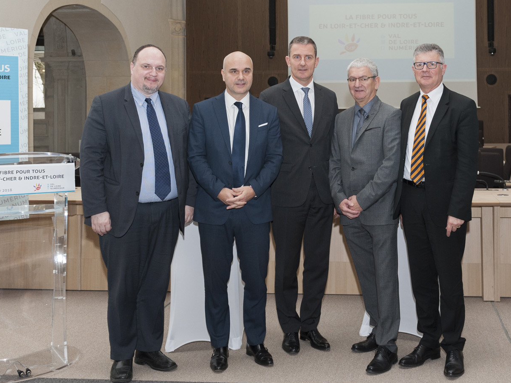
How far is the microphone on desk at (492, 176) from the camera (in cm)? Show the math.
Edge pixels: (476, 179), (505, 185)
Physical span ≈ 35.1 cm
Apparent span = sqrt((505 - 476)^2 + (185 - 179)^2) = 30 px
Focal length ≈ 540 px
Distance from the camera = focal length * physical span / apparent span = 540 * 35.1 / 30 = 631.8 cm
